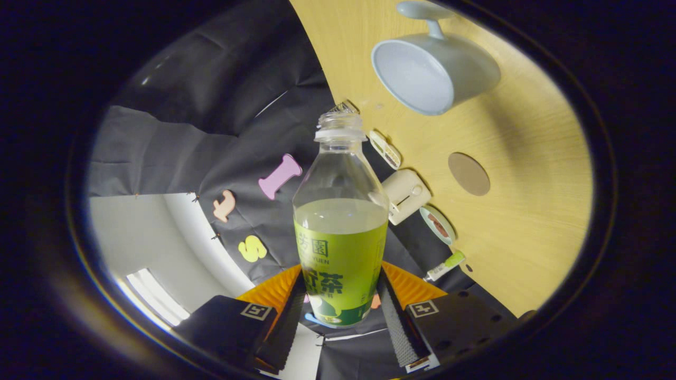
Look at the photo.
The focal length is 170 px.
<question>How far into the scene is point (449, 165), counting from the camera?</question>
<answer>13.5 inches</answer>
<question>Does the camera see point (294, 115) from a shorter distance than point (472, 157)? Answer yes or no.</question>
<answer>no</answer>
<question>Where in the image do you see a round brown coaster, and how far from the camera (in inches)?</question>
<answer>(468, 173), 11.4 inches</answer>
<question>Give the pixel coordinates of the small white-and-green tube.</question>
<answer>(444, 267)</answer>
